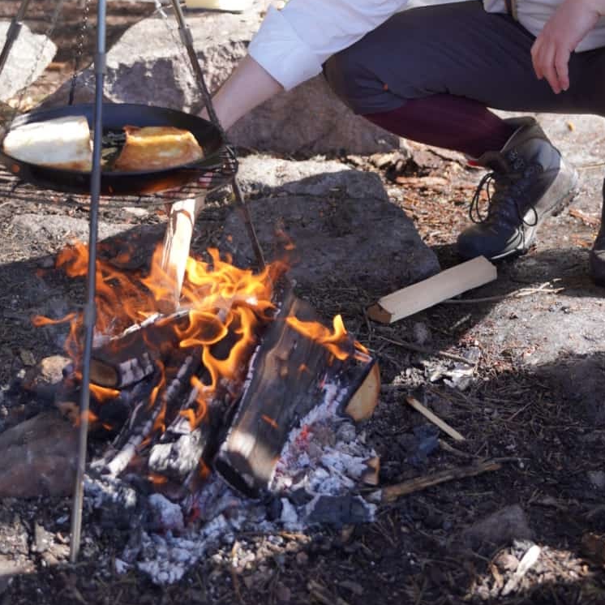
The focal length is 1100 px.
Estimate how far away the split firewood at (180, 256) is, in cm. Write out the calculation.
Endpoints: (201, 193), (172, 305)
Real size ≈ 32.7 cm
Size in pixels = √((201 - 172)² + (305 - 193)²) = 116 px
Depth = focal length · real size / size in pixels = 1100 · 32.7 / 116 = 310.1 cm
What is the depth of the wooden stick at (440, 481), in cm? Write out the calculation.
Endpoints: (379, 498), (499, 461)
Real size ≈ 30.7 cm
Size in pixels = √((499 - 379)² + (498 - 461)²) = 126 px
Depth = focal length · real size / size in pixels = 1100 · 30.7 / 126 = 268.0 cm
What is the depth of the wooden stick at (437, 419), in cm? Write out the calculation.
Endpoints: (406, 397), (463, 442)
Real size ≈ 19.5 cm
Size in pixels = √((463 - 406)² + (442 - 397)²) = 73 px
Depth = focal length · real size / size in pixels = 1100 · 19.5 / 73 = 293.8 cm
